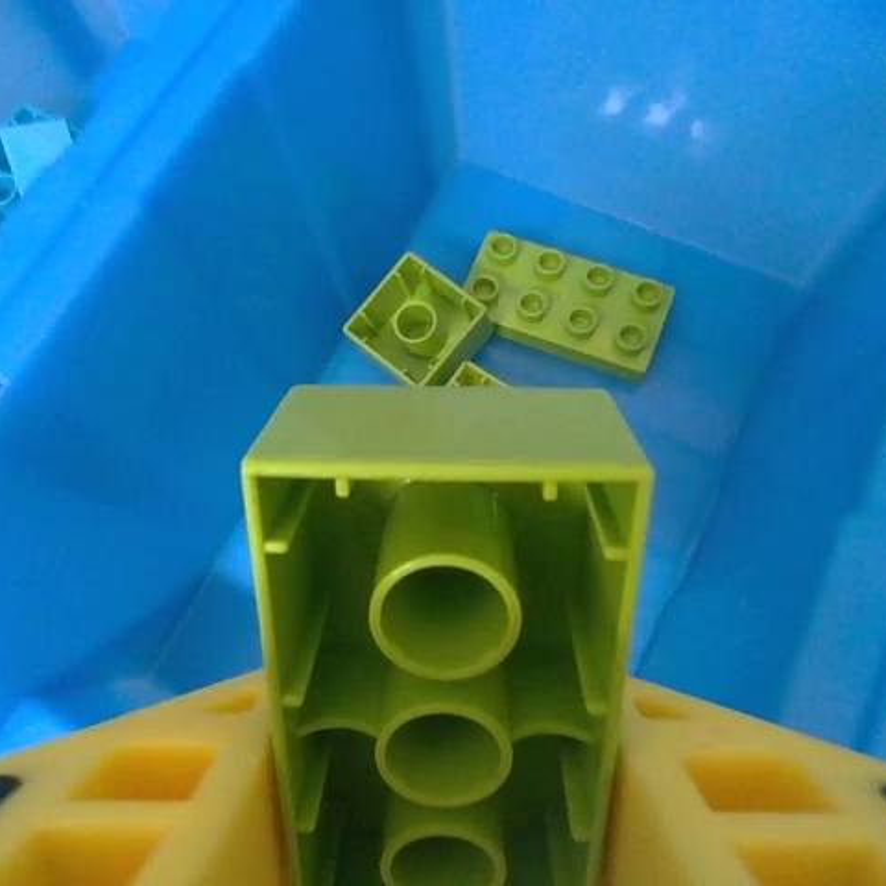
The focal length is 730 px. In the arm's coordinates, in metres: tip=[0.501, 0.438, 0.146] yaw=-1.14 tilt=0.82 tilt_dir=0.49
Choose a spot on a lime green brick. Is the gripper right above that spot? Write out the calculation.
Lime green brick: pixel (445, 556)
Where the gripper would land: (446, 702)
Gap right in the picture ≈ 0.002 m
Gap up in the picture ≈ 0.011 m
Picture right, in the arm's axes = (cos(yaw), sin(yaw)) = (cos(-1.14), sin(-1.14)) = (0.418, -0.909)
Picture up, in the arm's axes = (-sin(yaw), cos(yaw)) = (0.909, 0.418)
Move = gap right · picture right + gap up · picture up = 0.002 · (0.418, -0.909) + 0.011 · (0.909, 0.418) = (0.011, 0.003) m
Target = tip + move = (0.501, 0.438) + (0.011, 0.003) = (0.512, 0.441) m
Distance to move = √(0.011² + 0.003²) = 0.011 m
Lined up (within 0.02 m)? 0.011 < 0.02, so yes
